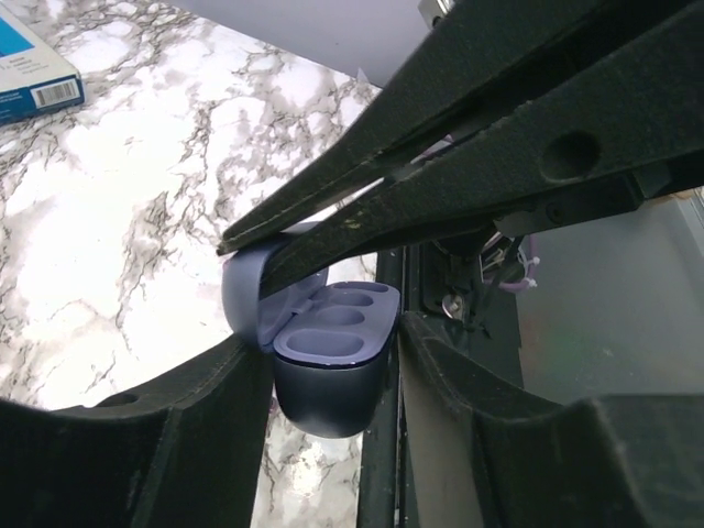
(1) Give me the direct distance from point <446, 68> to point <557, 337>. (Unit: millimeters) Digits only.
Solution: 445
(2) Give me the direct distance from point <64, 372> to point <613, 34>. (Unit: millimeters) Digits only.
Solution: 334
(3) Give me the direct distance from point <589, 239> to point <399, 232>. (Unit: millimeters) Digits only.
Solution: 561
